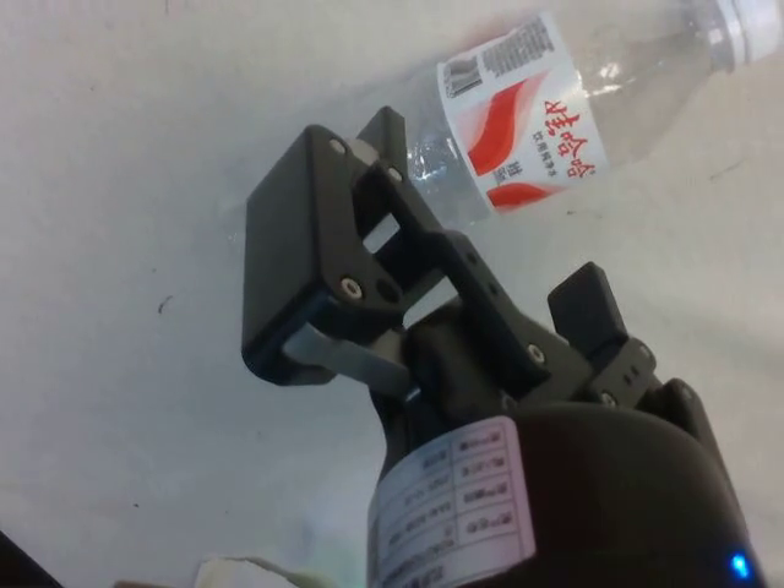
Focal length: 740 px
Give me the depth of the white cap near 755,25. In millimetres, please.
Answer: 265 mm
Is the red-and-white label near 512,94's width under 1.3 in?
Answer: No
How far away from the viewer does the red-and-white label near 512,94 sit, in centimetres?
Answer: 27.0 cm
